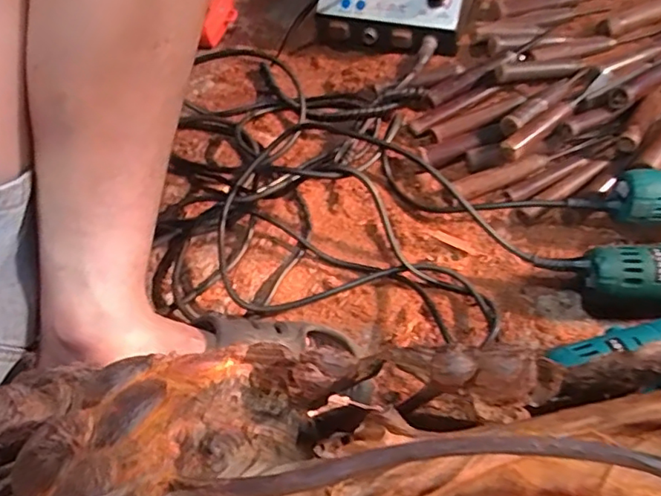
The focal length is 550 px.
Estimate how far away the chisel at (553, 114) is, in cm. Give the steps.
Edge pixels: (502, 151), (588, 71)
Real size ≈ 12.4 cm
Size in the image = √((588 − 502)² + (151 − 71)²) = 117 px
Distance from the camera = focal length × real size ÷ size in the image = 550 × 12.4 ÷ 117 = 58.3 cm
